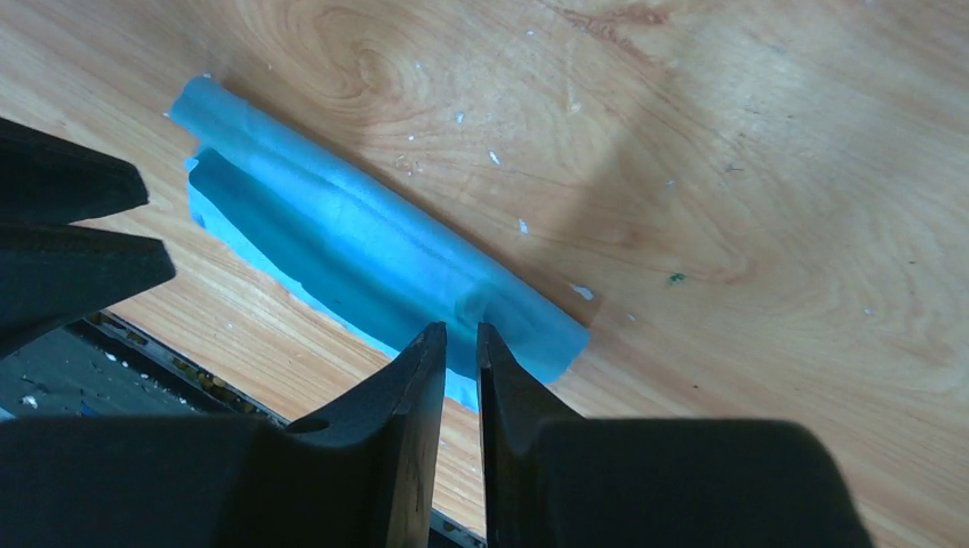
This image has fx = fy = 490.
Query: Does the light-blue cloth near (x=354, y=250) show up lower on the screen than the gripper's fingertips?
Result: No
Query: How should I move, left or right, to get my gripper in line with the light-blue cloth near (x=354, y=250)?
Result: Left
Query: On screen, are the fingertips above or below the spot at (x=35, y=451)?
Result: Above
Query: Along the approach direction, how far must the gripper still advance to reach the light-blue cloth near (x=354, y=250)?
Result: 2.4 cm
